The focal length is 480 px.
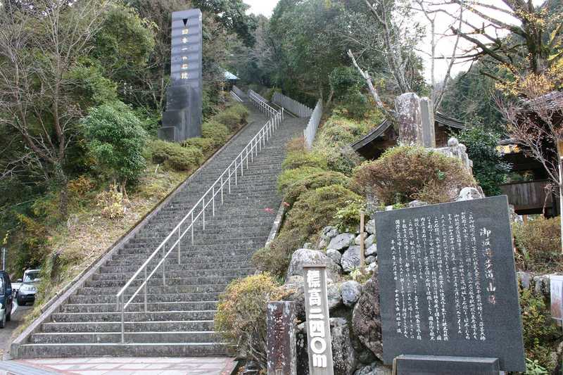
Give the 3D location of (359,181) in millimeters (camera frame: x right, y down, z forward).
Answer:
(1494, -108, 9273)

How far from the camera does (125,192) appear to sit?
15.2m

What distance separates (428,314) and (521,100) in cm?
911

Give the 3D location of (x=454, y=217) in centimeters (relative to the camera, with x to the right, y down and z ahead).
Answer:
(197, 34, 548)

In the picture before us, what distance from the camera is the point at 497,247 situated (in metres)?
5.13

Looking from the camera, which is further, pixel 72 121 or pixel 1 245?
pixel 1 245

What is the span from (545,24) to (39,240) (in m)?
17.3

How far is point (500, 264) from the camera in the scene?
16.7 feet

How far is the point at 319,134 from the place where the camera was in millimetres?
21828

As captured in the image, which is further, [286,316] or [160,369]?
[160,369]

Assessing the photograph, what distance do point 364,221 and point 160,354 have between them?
13.5 feet

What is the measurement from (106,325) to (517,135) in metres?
9.46

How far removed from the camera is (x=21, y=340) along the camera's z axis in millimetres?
8852

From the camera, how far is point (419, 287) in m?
5.54

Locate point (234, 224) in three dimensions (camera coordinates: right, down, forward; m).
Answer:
(-1.28, 1.00, 13.20)

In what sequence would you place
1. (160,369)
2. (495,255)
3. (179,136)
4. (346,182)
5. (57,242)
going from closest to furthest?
(495,255)
(160,369)
(346,182)
(57,242)
(179,136)

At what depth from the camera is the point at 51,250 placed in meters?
12.9

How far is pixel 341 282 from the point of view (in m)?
6.74

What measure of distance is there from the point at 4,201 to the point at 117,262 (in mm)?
9499

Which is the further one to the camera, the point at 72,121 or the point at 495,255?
the point at 72,121

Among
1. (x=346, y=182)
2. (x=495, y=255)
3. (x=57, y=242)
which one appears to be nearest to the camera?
(x=495, y=255)

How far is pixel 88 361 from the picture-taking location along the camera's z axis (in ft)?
26.5

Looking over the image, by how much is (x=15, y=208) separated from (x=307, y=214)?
12.6 m
